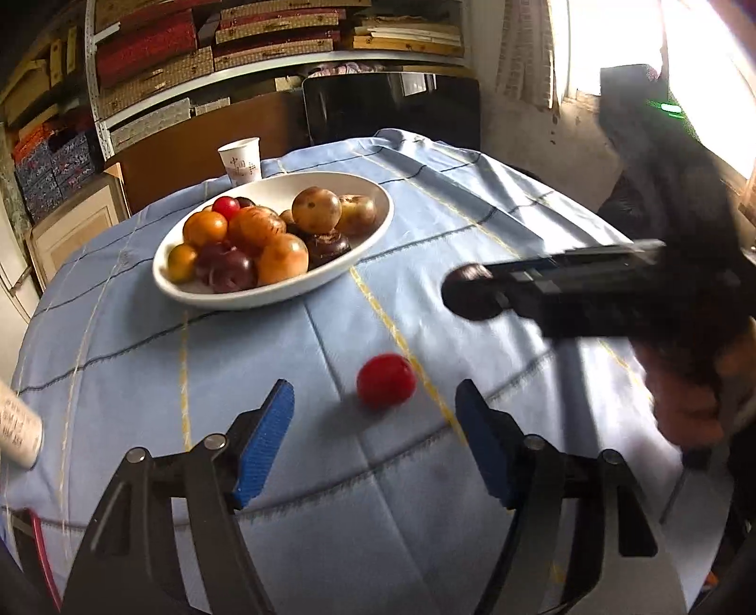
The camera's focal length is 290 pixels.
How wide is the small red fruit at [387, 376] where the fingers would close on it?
3.1 centimetres
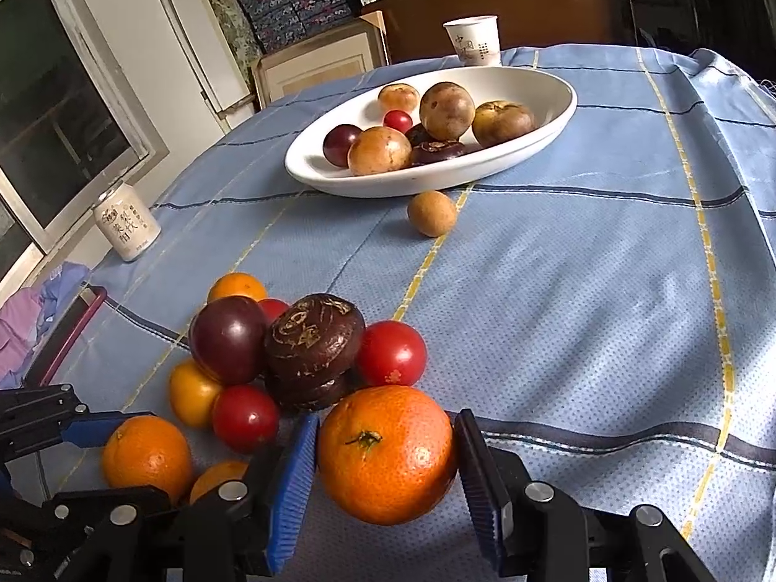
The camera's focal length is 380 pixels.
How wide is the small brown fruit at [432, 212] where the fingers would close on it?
2.7 centimetres
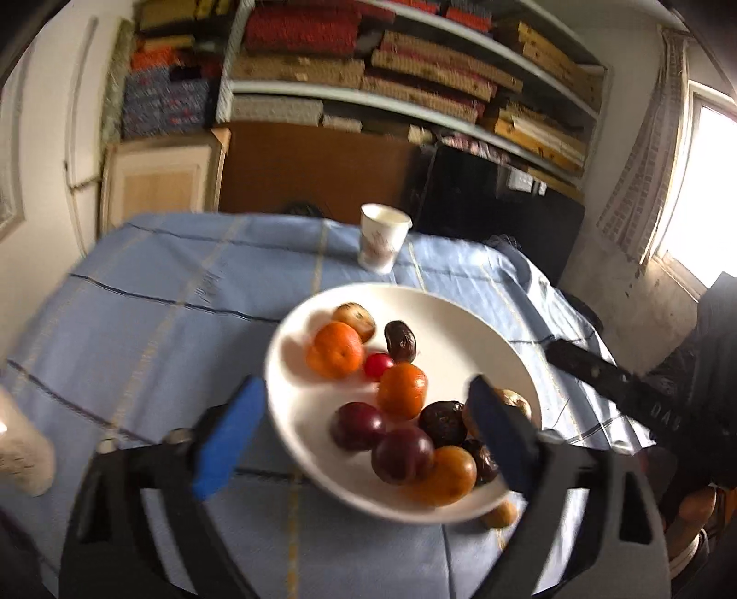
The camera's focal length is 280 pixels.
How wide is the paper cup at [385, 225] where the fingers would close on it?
6.1 centimetres
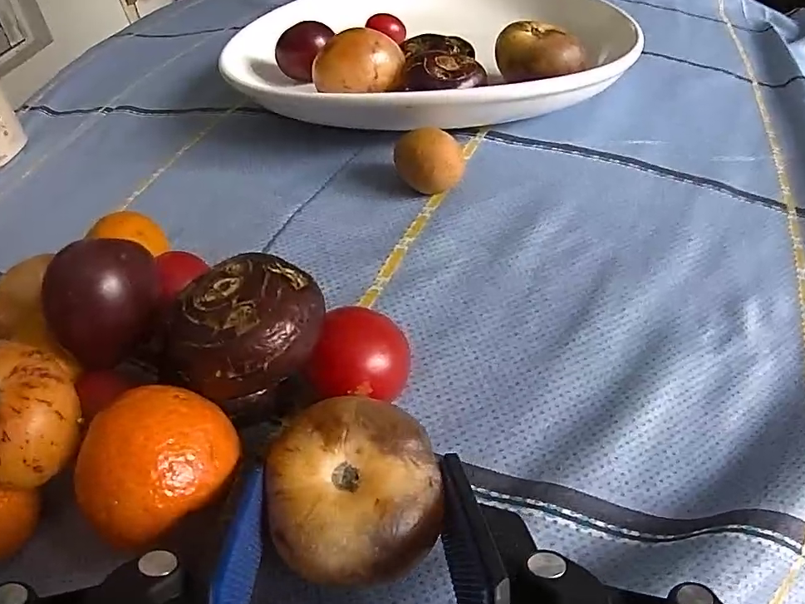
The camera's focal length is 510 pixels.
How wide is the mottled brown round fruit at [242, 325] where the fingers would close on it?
4.1 centimetres
